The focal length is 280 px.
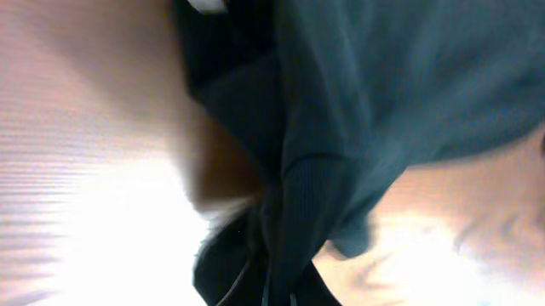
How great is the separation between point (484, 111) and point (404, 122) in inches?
4.36

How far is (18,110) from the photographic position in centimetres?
15.1

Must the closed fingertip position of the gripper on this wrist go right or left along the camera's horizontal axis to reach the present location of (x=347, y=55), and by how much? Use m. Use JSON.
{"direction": "right", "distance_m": 0.057}

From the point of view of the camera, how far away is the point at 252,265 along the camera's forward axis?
73mm

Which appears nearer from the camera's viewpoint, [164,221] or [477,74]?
[164,221]

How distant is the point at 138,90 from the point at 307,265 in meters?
0.153

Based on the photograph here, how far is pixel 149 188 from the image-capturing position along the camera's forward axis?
0.182 m

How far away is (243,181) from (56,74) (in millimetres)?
131

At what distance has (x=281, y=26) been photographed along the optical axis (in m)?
0.189

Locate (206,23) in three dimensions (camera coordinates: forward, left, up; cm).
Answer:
(17.8, 4.4, 8.4)

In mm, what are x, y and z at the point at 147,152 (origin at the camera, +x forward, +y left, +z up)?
(179, 83, 1)

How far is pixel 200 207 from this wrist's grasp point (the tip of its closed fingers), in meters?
0.115

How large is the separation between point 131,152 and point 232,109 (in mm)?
71

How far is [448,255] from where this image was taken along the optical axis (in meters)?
0.316

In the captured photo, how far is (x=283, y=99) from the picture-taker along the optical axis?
20.1 centimetres

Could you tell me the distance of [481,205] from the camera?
327 mm

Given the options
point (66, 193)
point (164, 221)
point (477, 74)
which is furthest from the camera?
point (477, 74)

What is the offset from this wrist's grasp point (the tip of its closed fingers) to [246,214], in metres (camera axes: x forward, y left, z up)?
(0.116, 0.021, -0.013)

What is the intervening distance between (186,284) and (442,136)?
0.272m

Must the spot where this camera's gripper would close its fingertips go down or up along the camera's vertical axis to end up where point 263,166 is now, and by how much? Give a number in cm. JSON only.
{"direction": "up", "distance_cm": 2.4}

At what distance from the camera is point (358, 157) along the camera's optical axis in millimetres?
237

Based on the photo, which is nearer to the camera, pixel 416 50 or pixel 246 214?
pixel 246 214

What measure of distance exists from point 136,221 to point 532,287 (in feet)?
1.771

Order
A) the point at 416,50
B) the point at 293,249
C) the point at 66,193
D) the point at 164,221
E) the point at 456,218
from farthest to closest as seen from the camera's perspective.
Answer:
the point at 456,218, the point at 416,50, the point at 164,221, the point at 66,193, the point at 293,249

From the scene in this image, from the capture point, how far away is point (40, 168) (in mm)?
158

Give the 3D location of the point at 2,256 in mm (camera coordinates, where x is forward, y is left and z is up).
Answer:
(157, 156, -59)

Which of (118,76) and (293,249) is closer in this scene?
(293,249)
